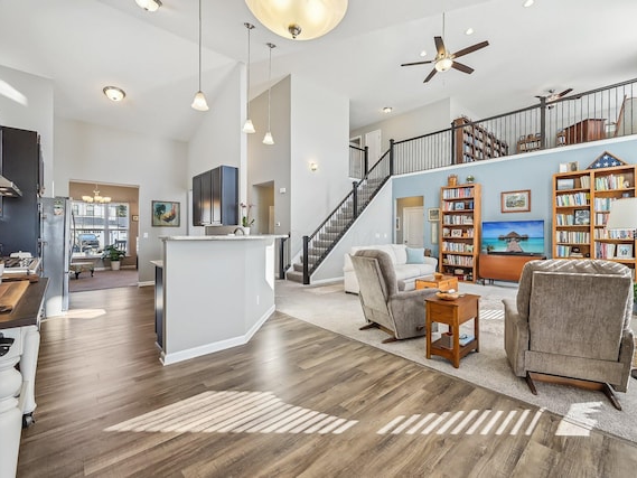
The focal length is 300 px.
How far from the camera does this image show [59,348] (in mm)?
3304

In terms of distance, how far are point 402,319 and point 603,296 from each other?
1.72 metres

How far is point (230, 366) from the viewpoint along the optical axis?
9.18 ft

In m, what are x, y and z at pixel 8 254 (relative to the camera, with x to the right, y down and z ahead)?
(-3.94, 0.20, 4.06)

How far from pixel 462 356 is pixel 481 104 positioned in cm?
943

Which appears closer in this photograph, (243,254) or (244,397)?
(244,397)

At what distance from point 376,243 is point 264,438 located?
6921 mm

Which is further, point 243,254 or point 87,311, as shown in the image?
point 87,311

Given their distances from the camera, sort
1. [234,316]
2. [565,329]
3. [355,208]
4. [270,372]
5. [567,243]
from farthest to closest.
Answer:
1. [355,208]
2. [567,243]
3. [234,316]
4. [270,372]
5. [565,329]

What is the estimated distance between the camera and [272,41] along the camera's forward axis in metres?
5.24

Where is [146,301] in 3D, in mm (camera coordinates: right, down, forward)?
(-3039, 1112, 5508)

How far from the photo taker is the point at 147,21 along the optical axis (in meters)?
4.81

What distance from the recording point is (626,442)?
5.37 ft

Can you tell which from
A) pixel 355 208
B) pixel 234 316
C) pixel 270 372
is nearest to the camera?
pixel 270 372

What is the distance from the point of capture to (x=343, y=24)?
4.30 meters

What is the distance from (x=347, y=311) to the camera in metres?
4.52

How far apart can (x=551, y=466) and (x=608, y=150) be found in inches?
247

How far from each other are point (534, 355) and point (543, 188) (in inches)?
209

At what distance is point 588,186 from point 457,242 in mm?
2761

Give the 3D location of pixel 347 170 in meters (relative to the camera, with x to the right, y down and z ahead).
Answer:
(0.89, -2.03, 8.93)

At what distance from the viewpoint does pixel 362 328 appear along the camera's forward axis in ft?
12.2

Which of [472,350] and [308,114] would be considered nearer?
[472,350]

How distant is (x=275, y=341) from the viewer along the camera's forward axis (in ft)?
11.1
